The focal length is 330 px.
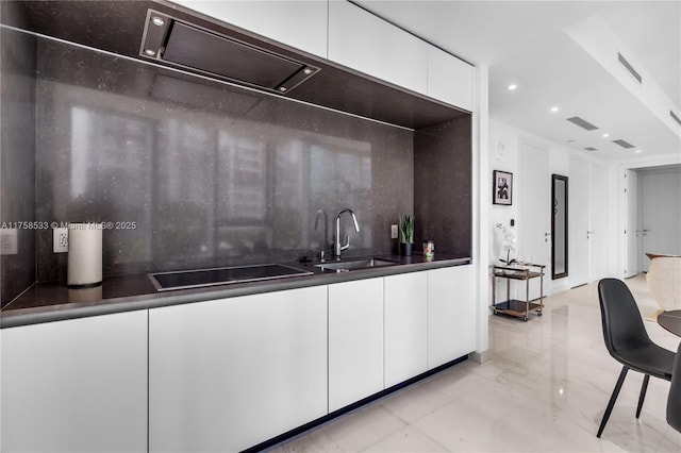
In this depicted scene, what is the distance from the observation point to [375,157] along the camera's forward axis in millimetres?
2854

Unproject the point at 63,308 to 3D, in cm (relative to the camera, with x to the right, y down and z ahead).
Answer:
(-96, 29, 113)

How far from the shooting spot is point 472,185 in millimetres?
2615

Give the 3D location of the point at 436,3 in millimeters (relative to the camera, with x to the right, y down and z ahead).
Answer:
(567, -1313, 1916)

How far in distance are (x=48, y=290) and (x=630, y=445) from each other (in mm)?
2874

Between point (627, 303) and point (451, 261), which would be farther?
point (451, 261)

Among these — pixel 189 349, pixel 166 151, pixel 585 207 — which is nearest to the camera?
pixel 189 349

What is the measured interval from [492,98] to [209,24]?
3.01 meters

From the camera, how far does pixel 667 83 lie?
399cm

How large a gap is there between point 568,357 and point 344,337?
2221 millimetres

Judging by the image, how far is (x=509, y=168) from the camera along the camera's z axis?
4.37 metres

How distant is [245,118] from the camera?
6.98 ft

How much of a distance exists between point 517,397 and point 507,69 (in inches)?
101

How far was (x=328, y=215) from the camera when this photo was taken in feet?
8.34

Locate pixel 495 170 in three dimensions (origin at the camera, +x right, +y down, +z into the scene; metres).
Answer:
(1.96, -0.71, 4.12)

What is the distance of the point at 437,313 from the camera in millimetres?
2375

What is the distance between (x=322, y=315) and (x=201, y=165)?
1155 mm

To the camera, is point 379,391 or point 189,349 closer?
point 189,349

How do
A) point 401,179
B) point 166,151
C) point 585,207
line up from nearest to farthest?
point 166,151
point 401,179
point 585,207

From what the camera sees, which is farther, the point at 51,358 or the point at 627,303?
the point at 627,303

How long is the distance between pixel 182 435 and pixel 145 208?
1145 mm

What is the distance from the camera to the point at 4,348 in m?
1.04

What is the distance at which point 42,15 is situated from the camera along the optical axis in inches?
55.7
